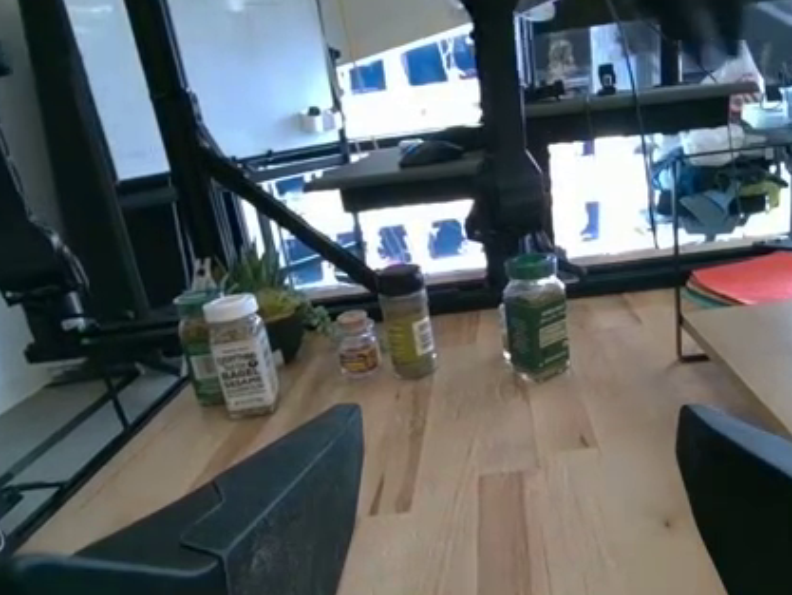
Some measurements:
- When adding a border on one side to centre the white-lidded spice jar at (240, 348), which side is left without a border, right or left? Return JSON.
- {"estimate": "right"}
- Which vertical edge of the picture, left or right, is furthest from the white-lidded spice jar? Return JSON.
- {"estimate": "right"}
